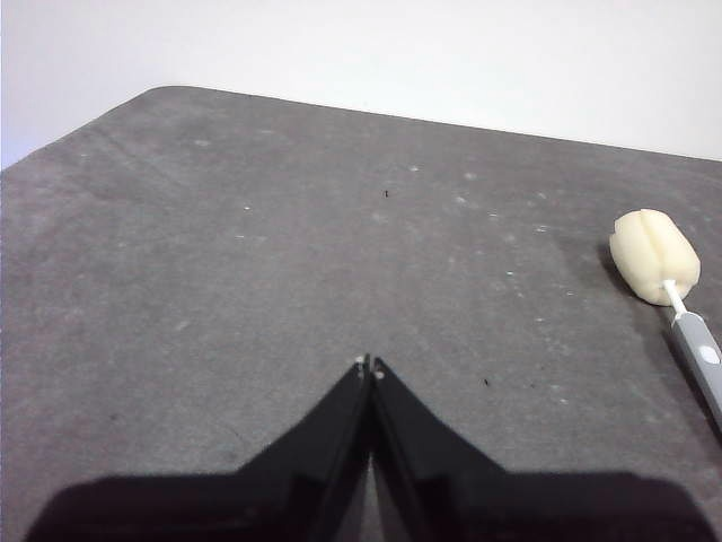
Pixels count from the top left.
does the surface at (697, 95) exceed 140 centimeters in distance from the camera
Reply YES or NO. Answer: NO
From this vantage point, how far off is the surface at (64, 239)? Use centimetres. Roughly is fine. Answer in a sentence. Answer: The z-distance from the camera to the surface at (64, 239) is 37 centimeters.
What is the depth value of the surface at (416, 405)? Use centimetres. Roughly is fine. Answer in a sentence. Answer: The camera is separated from the surface at (416, 405) by 10 centimeters.
